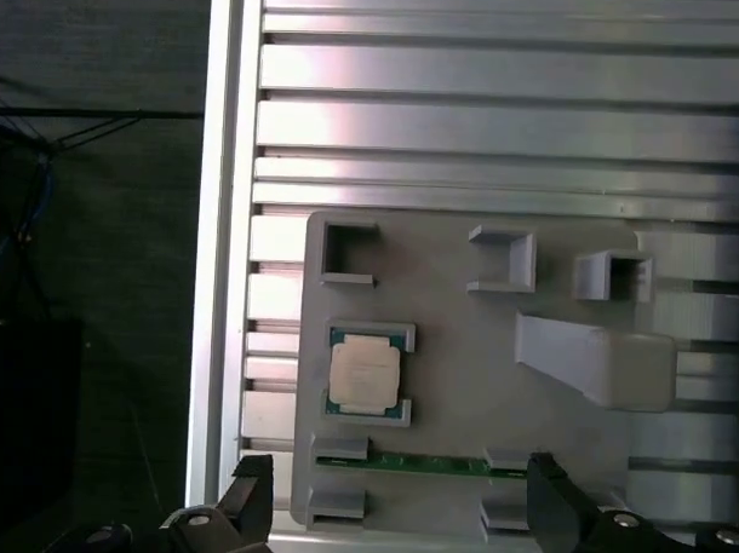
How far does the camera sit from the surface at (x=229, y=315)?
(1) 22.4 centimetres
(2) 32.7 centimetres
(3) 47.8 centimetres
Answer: 2
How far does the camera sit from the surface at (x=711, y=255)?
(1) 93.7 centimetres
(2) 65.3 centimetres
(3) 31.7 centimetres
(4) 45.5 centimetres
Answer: 3
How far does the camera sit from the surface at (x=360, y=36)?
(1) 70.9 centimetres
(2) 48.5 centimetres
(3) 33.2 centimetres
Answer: 3
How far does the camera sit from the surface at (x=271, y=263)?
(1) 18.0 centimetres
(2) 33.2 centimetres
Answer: 2
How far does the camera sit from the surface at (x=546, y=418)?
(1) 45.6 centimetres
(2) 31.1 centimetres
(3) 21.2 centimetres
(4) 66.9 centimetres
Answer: 2
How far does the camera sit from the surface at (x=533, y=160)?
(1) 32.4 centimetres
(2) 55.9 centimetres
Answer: 1
